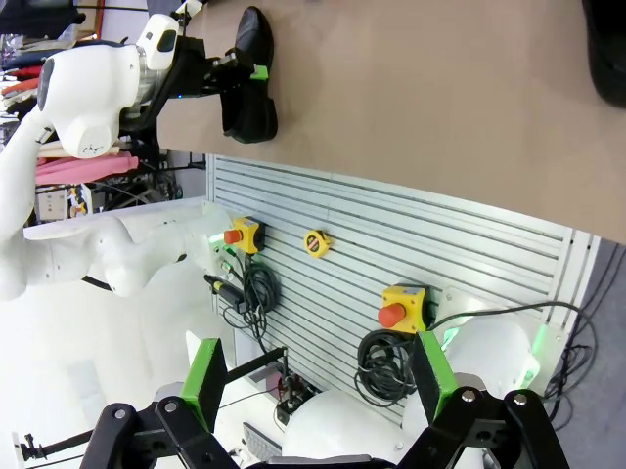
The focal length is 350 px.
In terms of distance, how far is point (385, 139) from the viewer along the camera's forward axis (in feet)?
1.581

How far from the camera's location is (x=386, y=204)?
66.4 centimetres

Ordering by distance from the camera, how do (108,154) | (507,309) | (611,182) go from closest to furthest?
(611,182) < (507,309) < (108,154)

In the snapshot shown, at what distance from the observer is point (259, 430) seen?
1.077 meters

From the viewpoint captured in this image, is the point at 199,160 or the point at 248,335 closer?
the point at 248,335

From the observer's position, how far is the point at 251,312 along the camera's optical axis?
3.330 feet

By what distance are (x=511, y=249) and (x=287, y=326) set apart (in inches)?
25.44

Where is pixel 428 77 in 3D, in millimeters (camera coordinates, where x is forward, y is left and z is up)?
(412, -151, 216)

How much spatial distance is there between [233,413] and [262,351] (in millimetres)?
343

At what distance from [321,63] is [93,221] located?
1.755 m

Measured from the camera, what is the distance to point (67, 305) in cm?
157.0

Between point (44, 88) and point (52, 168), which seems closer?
point (44, 88)

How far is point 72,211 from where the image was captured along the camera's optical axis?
284.3 cm

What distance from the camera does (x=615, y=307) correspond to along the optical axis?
0.904 meters

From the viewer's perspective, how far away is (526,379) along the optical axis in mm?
480

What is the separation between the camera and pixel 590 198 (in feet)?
1.008

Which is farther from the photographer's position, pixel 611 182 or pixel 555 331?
pixel 555 331

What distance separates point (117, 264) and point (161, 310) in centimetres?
143.0

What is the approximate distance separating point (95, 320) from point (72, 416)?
27.62 inches

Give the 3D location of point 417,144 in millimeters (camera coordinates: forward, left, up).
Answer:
(451, -140, 133)

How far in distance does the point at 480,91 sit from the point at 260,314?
2.656ft

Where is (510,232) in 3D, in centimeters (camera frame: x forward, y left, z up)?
(50.6, -31.4, 1.8)

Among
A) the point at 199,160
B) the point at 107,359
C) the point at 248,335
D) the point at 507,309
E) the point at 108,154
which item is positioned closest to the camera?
the point at 507,309
